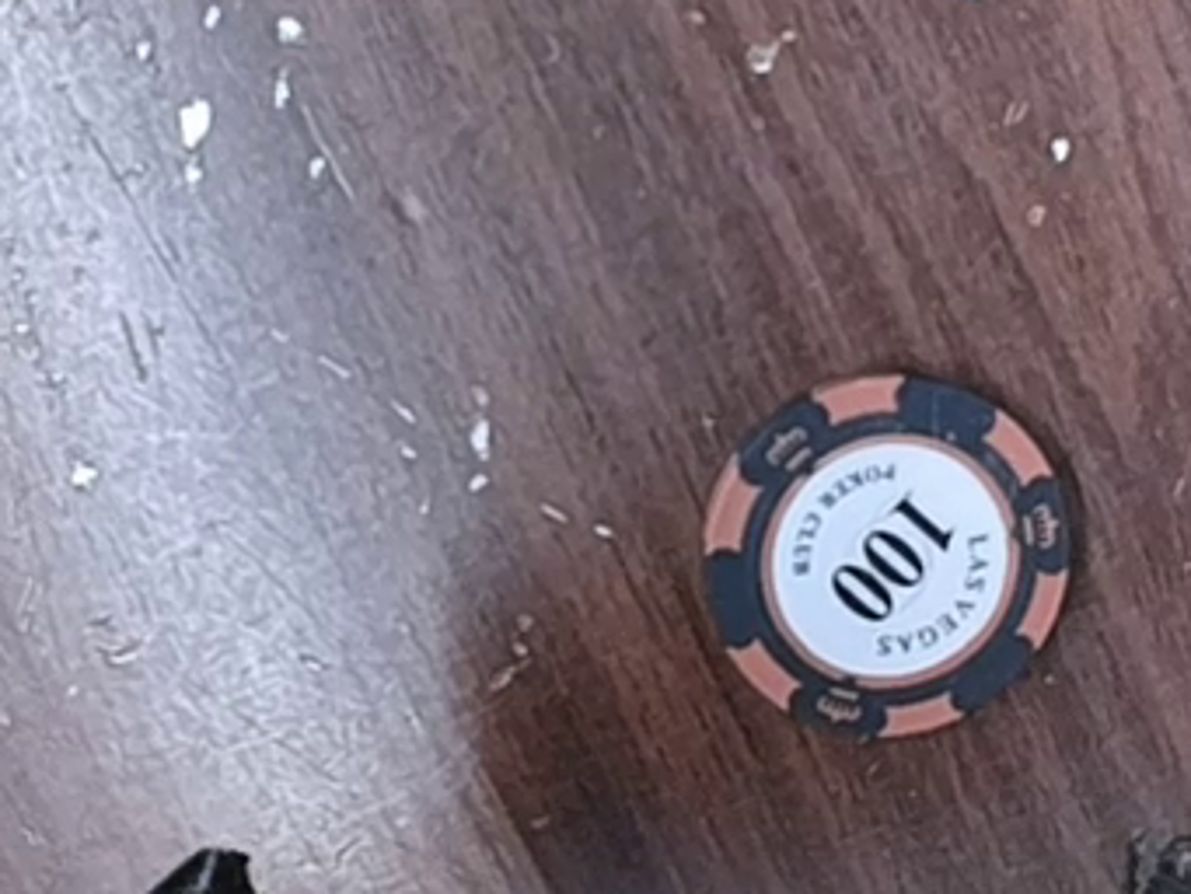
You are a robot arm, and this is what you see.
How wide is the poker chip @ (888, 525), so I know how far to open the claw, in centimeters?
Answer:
4.0
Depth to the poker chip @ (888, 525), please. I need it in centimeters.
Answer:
12.3
